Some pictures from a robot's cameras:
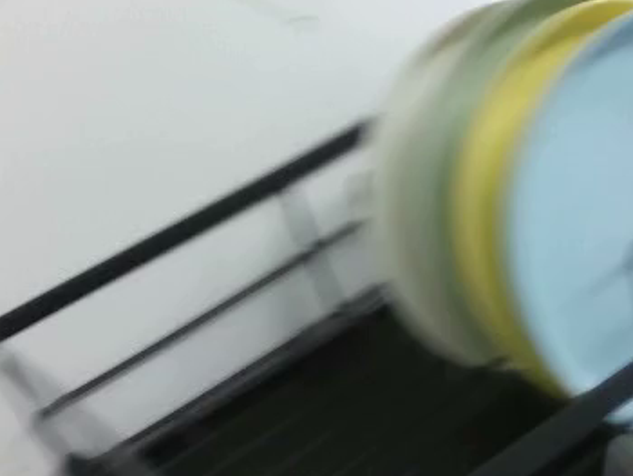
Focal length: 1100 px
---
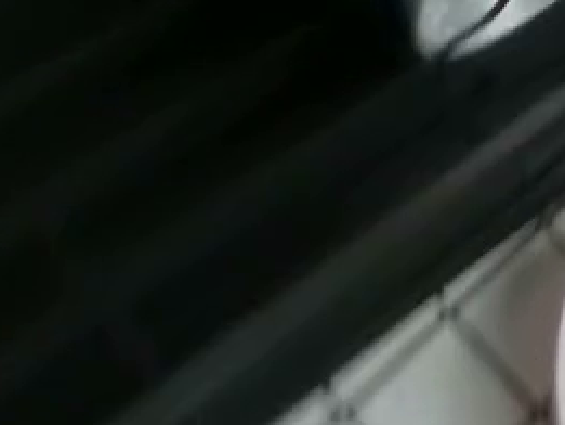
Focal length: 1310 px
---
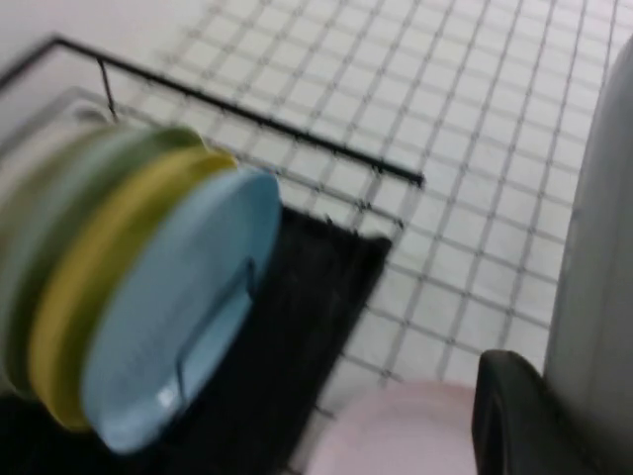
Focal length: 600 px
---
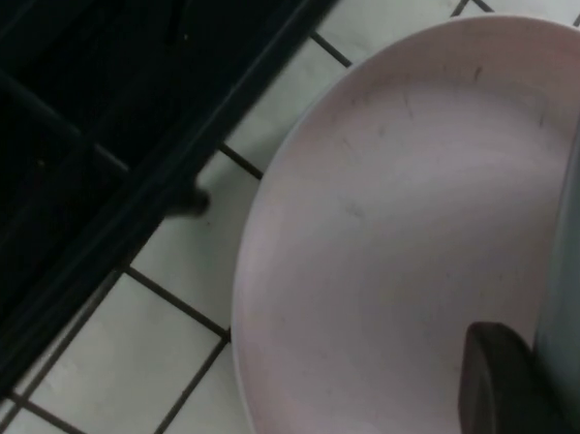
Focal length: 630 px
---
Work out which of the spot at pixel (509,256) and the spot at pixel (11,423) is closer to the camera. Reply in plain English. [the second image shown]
The spot at pixel (11,423) is in front.

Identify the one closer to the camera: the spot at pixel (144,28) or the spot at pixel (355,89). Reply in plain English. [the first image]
The spot at pixel (144,28) is nearer.

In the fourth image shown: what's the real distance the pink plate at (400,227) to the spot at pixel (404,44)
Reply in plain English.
About 6.3 cm apart.

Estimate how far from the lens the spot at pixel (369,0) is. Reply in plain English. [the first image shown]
The spot at pixel (369,0) sits about 60.2 cm away.

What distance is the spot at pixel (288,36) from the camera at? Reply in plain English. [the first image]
The depth is 57.6 cm.

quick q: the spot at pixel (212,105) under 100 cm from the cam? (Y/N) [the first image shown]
Y

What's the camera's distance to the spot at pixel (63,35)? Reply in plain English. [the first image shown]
The camera is 50.6 cm from the spot at pixel (63,35).

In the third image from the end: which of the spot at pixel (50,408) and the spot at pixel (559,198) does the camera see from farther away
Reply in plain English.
The spot at pixel (559,198) is further.

